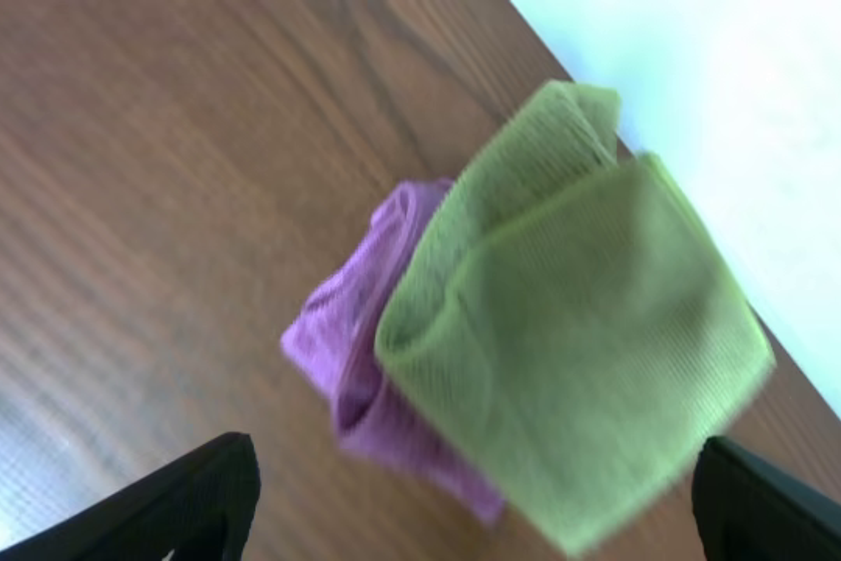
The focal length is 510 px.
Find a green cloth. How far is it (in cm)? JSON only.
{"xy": [572, 349], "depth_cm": 20.4}
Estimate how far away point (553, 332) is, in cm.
20.1
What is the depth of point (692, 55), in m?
0.317
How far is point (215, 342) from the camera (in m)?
0.245
